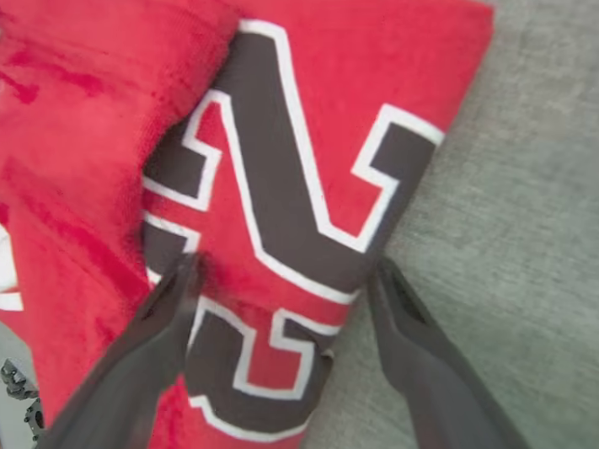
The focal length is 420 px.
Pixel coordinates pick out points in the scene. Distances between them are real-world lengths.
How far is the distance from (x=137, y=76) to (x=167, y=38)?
0.012 meters

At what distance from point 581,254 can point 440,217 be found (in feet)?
0.088

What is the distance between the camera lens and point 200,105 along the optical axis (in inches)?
4.12

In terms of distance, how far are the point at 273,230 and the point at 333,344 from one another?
3.3 cm

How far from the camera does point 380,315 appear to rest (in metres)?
0.090

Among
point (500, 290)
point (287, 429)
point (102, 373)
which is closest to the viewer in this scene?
point (102, 373)

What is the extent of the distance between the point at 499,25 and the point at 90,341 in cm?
14.0

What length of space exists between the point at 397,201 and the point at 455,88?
25 millimetres

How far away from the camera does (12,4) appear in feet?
0.405

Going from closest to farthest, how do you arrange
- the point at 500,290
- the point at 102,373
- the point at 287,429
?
the point at 102,373 → the point at 500,290 → the point at 287,429

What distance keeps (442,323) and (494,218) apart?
2.6 centimetres

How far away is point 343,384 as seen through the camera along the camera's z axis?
113mm

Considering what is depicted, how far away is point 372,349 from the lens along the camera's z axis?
0.353 feet

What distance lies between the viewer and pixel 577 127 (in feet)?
0.267

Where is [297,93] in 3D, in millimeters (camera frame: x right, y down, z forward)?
(-1, -29, 94)

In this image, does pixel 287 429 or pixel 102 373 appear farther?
pixel 287 429

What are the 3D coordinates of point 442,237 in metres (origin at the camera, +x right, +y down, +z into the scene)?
(0.031, 0.003, 0.094)

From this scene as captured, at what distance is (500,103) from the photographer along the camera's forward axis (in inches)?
3.39

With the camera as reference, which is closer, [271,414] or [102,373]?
[102,373]

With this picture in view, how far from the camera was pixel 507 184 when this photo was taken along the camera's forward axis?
3.43 inches

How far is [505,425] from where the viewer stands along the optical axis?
6.5 cm

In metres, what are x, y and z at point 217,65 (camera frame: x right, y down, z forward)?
(-0.020, -0.039, 0.101)

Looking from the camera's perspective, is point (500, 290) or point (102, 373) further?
point (500, 290)
